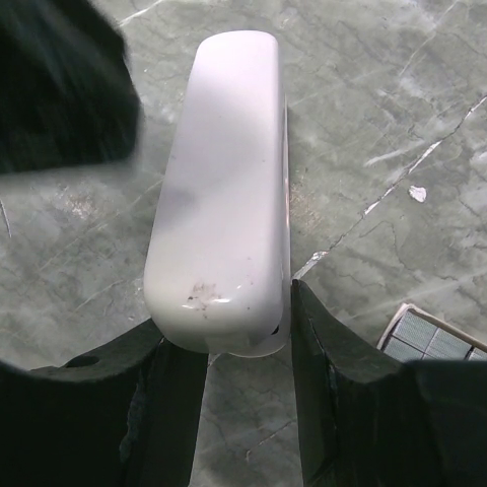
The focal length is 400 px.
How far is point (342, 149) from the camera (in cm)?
15.7
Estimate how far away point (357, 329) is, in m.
0.149
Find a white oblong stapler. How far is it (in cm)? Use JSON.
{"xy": [218, 274], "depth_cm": 8.0}
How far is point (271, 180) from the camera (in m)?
0.094
